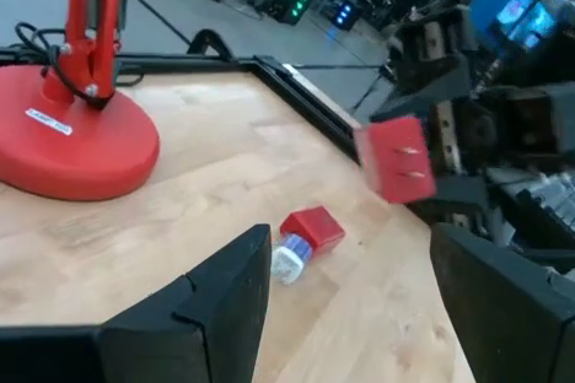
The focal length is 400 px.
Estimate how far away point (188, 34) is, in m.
2.973
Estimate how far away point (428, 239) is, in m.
0.590
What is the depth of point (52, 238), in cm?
26.2
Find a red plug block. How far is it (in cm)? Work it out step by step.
Pixel: (390, 140)
Edge pixels: (385, 122), (405, 202)
Size in the image = √((405 - 385)² + (202 - 122)²) = 82 px
Actual size ≈ 4.6 cm
Distance = focal length × actual size / size in the image = 400 × 4.6 / 82 = 22.4 cm
